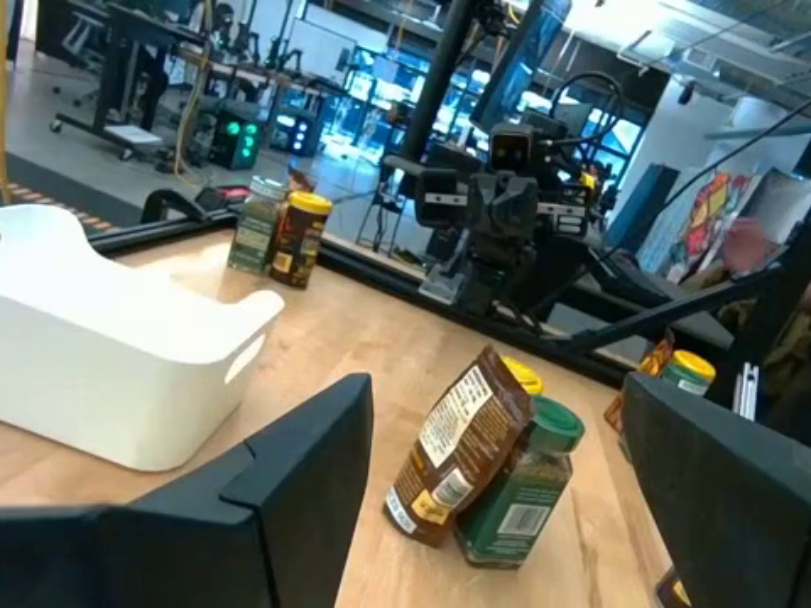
Looking at this picture, how long is the brown taco seasoning packet at (478,416) in centimetres? Format: JSON
Answer: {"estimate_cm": 12.1}
I'd like the distance from the camera to the yellow lid at (527,377). Measure in centimetres. Format: JSON
Answer: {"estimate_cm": 35.8}
